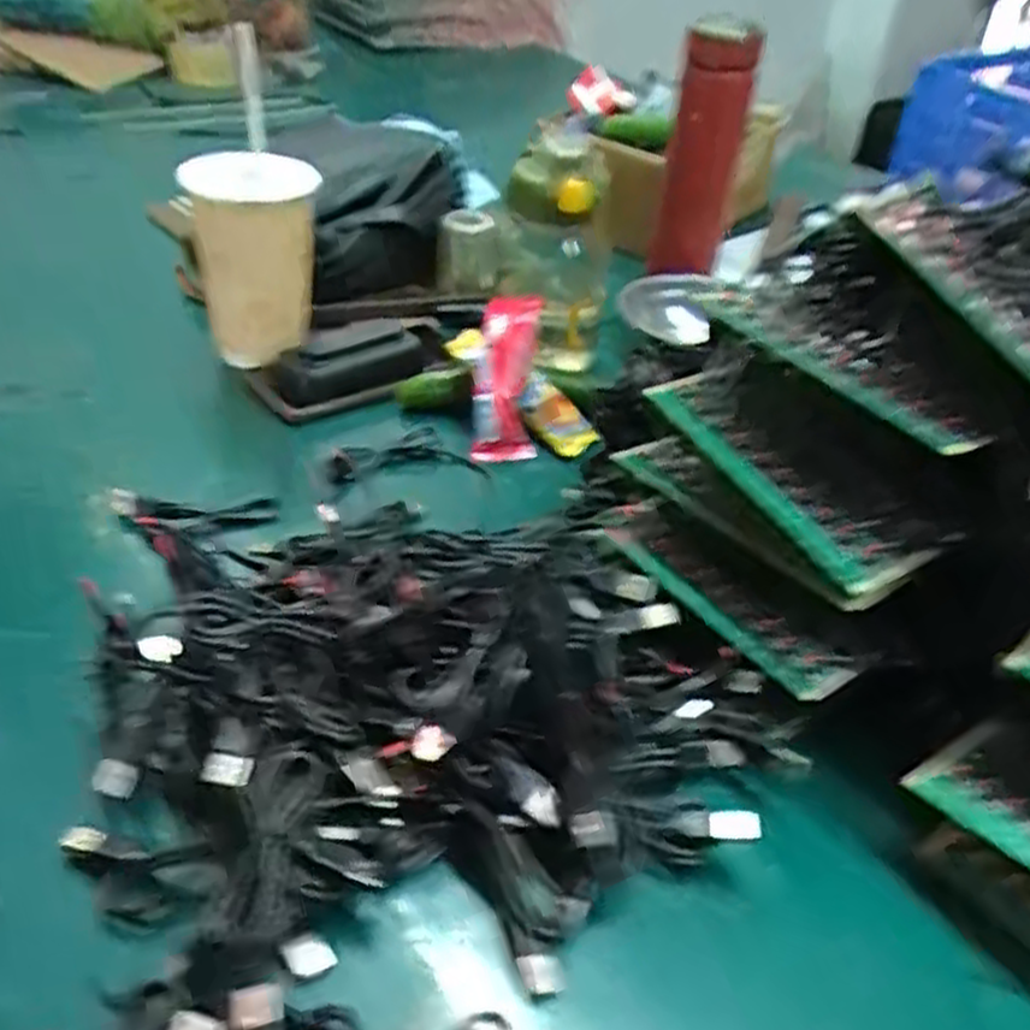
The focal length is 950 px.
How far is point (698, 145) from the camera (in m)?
0.796
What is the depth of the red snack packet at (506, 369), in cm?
67.3
